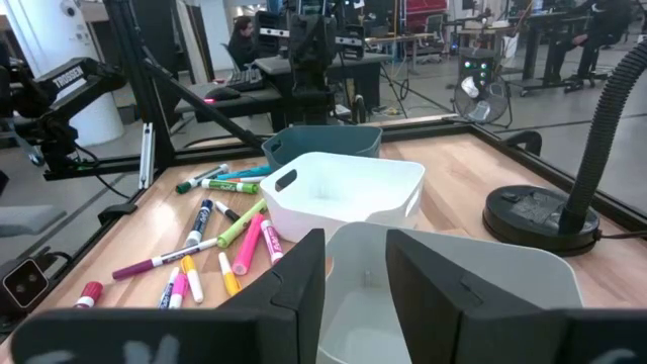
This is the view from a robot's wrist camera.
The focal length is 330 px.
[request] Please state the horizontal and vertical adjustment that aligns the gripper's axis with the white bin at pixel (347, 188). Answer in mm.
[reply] right: 22 and down: 131
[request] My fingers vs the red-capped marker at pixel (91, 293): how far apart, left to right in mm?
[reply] left: 278
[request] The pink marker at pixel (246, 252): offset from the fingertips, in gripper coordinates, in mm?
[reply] left: 112, down: 172 and forward: 262
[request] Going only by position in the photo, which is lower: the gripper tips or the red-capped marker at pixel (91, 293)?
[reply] the red-capped marker at pixel (91, 293)
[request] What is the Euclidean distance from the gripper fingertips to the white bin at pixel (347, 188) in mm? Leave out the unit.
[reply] 401
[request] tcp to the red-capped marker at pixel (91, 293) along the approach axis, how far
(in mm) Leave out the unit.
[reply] 206
